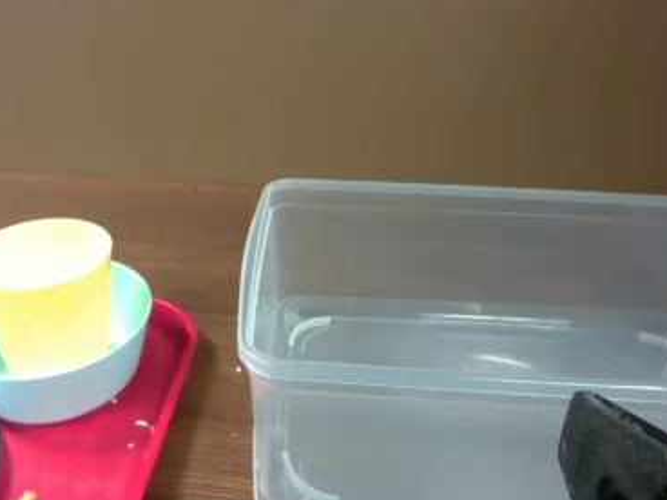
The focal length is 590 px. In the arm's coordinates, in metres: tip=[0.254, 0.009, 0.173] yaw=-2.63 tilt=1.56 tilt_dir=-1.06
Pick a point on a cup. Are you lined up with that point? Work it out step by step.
Cup: at (40, 294)
Where the gripper would land if it went straight down: below the picture
Offset right in the picture ≈ -0.116 m
Offset up in the picture ≈ 0.173 m
Picture right, in the arm's axes = (cos(yaw), sin(yaw)) = (cos(-2.63), sin(-2.63)) = (-0.872, -0.490)
Picture up, in the arm's axes = (-sin(yaw), cos(yaw)) = (0.490, -0.872)
Move = offset right × picture right + offset up × picture up = -0.116 × (-0.872, -0.490) + 0.173 × (0.490, -0.872) = (0.186, -0.094) m
Goal = tip + move = (0.254, 0.009) + (0.186, -0.094) = (0.440, -0.085) m
Length of the move = √(0.186² + (-0.094)²) = 0.208 m
Lined up (within 0.02 m)? 0.208 ≥ 0.02, so no
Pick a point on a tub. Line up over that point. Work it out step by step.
Tub: at (521, 352)
Where the gripper would land if it went straight down: below the picture
Offset right in the picture ≈ 0.164 m
Offset up in the picture ≈ 0.236 m
Picture right, in the arm's axes = (cos(yaw), sin(yaw)) = (cos(-2.63), sin(-2.63)) = (-0.872, -0.490)
Picture up, in the arm's axes = (-sin(yaw), cos(yaw)) = (0.490, -0.872)
Move = offset right × picture right + offset up × picture up = 0.164 × (-0.872, -0.490) + 0.236 × (0.490, -0.872) = (-0.027, -0.286) m
Goal = tip + move = (0.254, 0.009) + (-0.027, -0.286) = (0.227, -0.277) m
Length of the move = √((-0.027)² + (-0.286)²) = 0.287 m
Lined up already (within 0.02 m)? 0.287 ≥ 0.02, so no
